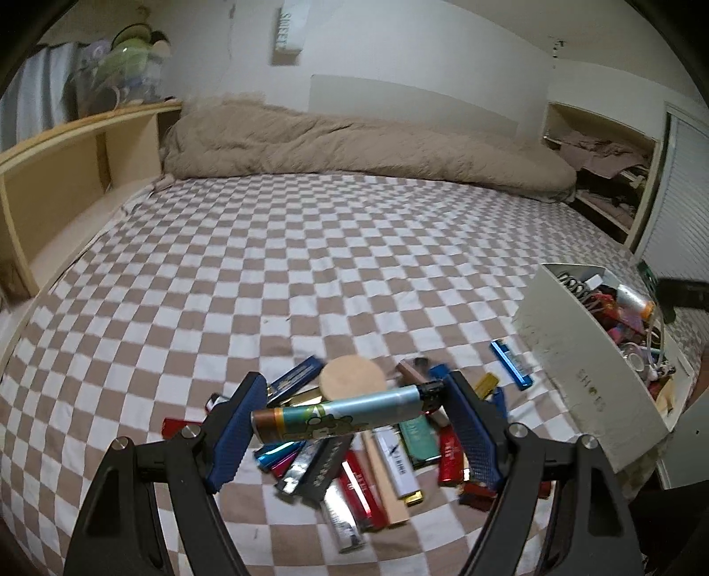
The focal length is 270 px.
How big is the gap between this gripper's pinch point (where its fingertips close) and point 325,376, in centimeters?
14.1

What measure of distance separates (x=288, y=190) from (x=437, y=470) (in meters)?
0.776

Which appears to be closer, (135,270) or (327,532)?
(327,532)

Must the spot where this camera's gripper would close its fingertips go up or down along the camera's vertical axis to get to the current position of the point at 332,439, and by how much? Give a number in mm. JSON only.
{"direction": "down", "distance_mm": 84}

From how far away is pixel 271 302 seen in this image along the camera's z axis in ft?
1.243

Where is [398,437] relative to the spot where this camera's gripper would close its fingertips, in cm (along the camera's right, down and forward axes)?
(4.3, 8.8, 9.7)

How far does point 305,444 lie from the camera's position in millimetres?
212

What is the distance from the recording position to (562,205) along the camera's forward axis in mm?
1035

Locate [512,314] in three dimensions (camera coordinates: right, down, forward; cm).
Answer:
(27.4, 1.7, 40.6)

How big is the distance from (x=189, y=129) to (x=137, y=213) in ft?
1.382

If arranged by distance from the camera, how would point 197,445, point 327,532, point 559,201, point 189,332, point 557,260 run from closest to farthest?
point 197,445 < point 327,532 < point 189,332 < point 557,260 < point 559,201

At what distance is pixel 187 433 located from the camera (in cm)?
6.7

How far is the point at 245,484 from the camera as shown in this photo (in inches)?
7.15

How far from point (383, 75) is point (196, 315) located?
4.105 feet

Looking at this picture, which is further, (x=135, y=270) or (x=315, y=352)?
(x=135, y=270)

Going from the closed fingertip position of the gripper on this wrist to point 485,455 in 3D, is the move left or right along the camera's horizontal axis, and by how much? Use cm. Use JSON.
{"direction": "right", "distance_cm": 4.1}

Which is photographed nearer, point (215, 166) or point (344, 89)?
point (215, 166)

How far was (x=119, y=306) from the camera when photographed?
30.2cm

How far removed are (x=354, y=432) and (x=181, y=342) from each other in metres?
0.288

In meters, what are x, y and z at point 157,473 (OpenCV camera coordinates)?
(-0.055, 0.048, 0.051)

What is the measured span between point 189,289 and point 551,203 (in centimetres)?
151.2

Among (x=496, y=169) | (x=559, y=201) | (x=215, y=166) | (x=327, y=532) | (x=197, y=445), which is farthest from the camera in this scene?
(x=559, y=201)

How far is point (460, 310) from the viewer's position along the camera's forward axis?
0.396m

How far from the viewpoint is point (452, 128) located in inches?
41.14

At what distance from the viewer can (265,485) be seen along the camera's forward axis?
0.186 metres

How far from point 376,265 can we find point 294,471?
36.3 cm

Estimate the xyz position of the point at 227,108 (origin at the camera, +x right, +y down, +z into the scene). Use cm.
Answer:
(-45.2, -71.4, 72.9)
